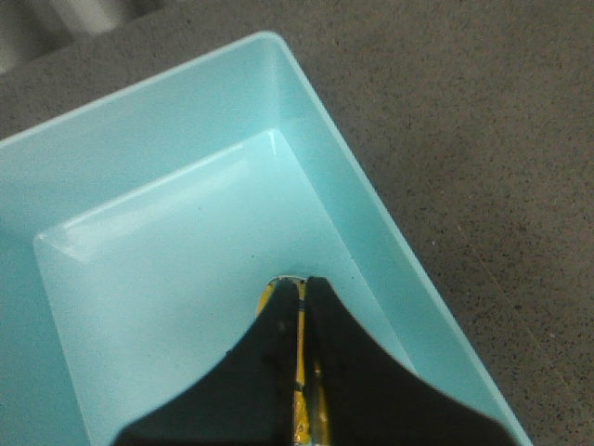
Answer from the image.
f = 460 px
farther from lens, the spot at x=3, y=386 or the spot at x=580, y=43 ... the spot at x=580, y=43
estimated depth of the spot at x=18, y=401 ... 250 millimeters
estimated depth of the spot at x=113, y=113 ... 291 millimeters
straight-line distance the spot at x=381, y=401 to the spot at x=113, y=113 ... 276 millimeters
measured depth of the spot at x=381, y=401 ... 61 millimeters
